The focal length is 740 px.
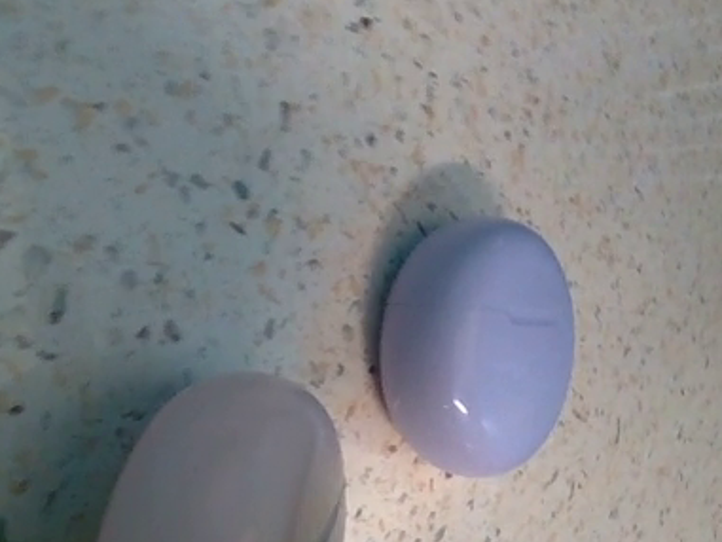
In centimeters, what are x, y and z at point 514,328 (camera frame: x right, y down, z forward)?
(2.7, 1.1, 13.6)

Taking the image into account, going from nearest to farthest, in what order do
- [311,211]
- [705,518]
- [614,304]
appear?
[311,211] → [614,304] → [705,518]

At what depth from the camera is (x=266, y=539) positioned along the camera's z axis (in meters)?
0.069

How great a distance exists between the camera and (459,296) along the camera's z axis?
0.129 m

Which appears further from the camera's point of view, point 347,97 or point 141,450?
point 347,97

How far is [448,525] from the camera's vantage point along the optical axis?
0.158 metres

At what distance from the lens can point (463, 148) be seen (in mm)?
160

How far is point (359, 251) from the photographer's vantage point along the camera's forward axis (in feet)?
0.440

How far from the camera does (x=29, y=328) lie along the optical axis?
0.085 m

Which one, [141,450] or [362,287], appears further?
[362,287]

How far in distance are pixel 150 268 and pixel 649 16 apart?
19.7 cm

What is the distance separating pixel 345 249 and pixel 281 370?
2.6cm

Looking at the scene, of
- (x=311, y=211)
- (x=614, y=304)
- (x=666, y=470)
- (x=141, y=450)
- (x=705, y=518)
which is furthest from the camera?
(x=705, y=518)

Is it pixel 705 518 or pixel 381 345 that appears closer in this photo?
pixel 381 345

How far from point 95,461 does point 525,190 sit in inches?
4.86

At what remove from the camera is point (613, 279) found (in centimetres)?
22.3

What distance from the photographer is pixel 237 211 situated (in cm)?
11.2

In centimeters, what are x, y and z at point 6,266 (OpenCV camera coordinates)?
(-4.2, -0.1, 8.3)

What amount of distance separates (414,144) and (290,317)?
0.153 feet

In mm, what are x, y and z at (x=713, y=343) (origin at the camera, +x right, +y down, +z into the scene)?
(135, 29, 300)

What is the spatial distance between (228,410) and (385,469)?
7.0 centimetres

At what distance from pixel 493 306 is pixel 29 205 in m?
0.079

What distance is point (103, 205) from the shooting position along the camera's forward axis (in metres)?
0.094
